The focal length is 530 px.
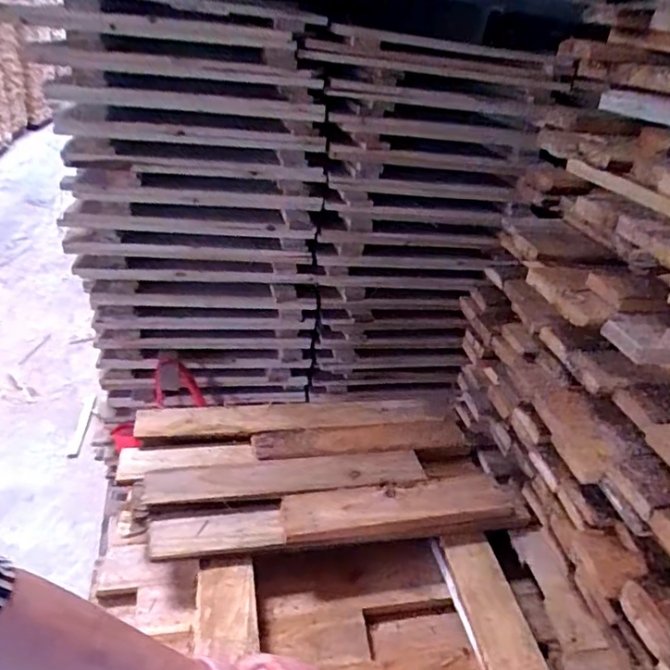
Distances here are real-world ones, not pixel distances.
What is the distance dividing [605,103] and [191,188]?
0.774 meters

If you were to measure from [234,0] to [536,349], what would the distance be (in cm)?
99.4

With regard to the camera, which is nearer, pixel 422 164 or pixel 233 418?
pixel 233 418

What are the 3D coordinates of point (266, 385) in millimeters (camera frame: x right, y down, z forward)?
(-175, 128, 1346)

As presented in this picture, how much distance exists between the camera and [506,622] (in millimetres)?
609

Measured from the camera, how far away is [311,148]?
106.9cm

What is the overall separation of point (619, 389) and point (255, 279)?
834mm

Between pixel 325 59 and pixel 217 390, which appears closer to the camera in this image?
pixel 325 59

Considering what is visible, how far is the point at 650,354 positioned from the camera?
49.7cm

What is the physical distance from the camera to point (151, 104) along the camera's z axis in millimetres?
1035

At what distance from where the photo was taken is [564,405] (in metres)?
0.603

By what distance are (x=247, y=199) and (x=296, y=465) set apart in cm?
61.0

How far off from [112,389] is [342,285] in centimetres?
61.6

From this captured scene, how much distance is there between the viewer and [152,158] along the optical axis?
106.8 cm

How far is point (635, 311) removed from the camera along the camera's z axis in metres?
0.557

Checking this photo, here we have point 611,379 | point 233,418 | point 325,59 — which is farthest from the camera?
point 325,59

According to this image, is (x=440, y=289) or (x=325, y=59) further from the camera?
(x=440, y=289)

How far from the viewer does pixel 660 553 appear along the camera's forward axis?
50.0cm

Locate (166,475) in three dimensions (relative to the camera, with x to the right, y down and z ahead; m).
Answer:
(-0.223, 0.185, 0.701)

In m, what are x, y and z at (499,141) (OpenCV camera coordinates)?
(0.353, -0.417, 1.142)

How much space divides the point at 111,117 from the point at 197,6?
28.6 cm

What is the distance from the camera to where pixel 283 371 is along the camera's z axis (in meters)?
1.347

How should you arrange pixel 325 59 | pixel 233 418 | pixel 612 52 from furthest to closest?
1. pixel 325 59
2. pixel 233 418
3. pixel 612 52
